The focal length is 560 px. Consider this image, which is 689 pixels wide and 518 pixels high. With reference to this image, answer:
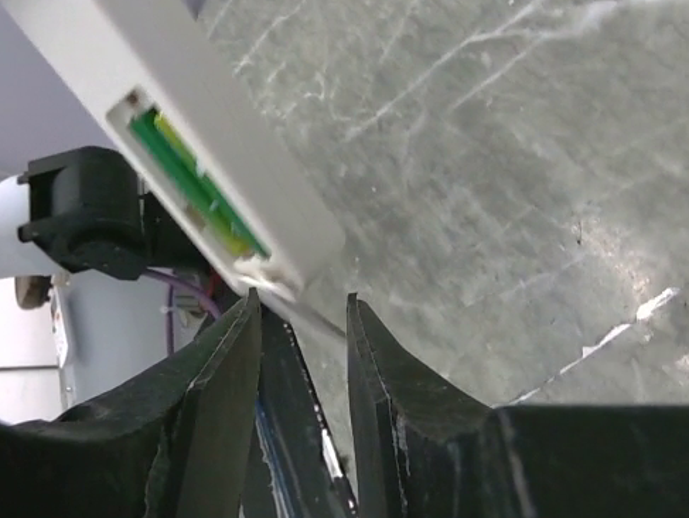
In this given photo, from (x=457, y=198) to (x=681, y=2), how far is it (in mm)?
124

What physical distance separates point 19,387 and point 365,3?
2399 mm

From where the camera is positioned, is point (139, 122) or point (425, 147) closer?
point (139, 122)

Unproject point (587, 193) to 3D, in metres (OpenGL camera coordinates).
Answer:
(0.103, 0.028, -0.238)

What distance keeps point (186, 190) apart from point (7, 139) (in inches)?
25.66

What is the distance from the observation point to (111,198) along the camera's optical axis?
0.38 meters

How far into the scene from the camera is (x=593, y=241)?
0.769 feet

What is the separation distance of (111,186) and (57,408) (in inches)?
88.09

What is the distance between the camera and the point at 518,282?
260 mm

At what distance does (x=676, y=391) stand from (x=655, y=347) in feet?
0.05

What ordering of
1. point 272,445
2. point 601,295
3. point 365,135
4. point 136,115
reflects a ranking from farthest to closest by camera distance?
point 272,445 > point 365,135 > point 601,295 > point 136,115

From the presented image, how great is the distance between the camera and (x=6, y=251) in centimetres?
37.3

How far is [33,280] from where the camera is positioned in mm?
1756

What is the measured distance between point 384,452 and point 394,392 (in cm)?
3.1

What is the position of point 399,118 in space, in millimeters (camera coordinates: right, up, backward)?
(32, 83, -329)

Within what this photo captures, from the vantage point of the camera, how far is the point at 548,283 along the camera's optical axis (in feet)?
0.81

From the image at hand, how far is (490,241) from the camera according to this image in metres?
0.27

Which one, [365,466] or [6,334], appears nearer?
[365,466]

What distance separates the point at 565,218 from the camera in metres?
0.24

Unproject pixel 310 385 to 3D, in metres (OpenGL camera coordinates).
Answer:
(-0.023, -0.084, -0.371)

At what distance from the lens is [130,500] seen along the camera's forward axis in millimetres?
55

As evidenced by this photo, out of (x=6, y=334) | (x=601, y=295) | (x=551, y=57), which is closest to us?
(x=601, y=295)

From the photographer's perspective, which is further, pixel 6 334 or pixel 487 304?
pixel 6 334
